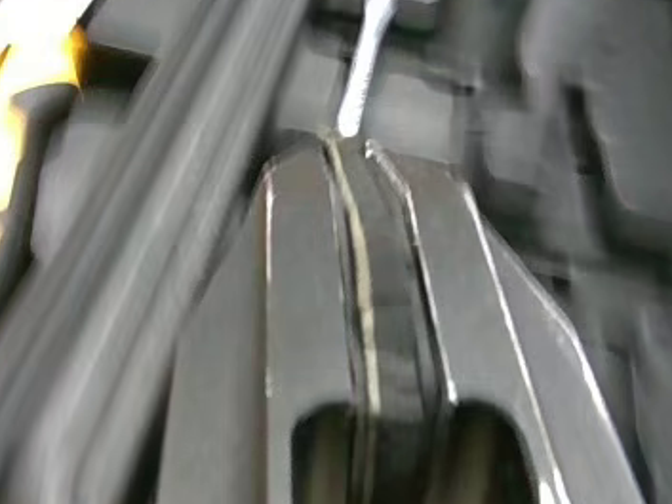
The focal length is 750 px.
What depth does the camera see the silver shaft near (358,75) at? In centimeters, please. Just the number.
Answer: 18.4
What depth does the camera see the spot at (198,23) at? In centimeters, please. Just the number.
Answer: 16.9
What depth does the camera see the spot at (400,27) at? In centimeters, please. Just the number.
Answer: 20.4
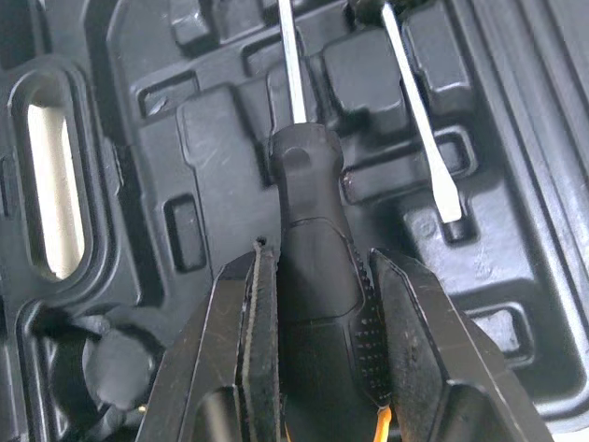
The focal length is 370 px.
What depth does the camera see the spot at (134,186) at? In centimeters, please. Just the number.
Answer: 14.1
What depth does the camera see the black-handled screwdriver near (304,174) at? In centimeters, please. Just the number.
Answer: 8.7
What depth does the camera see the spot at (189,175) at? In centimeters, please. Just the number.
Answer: 13.7
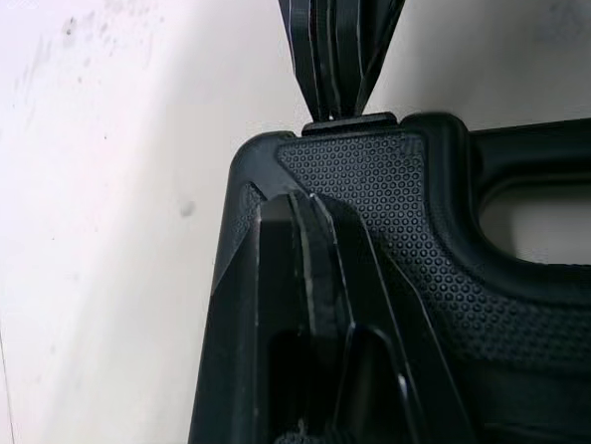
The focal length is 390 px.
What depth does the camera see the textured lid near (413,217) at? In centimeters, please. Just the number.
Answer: 8.7
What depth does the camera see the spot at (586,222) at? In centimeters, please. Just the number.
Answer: 10.1
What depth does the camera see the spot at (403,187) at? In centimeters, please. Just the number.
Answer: 9.1
